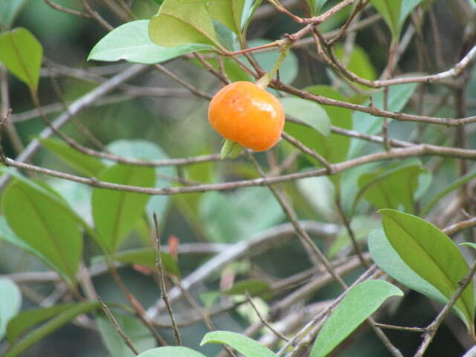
width across the ripe round fruit @ [247, 115] - 24 mm
viewer distance to the ripe round fruit @ [247, 115] - 316 mm
the green leaf @ [137, 45] camera distance - 350 mm
physical length of the fruit stem @ [274, 69] - 18 mm
the green leaf @ [137, 45] to the ripe round fruit @ [247, 115] straight line - 57 mm
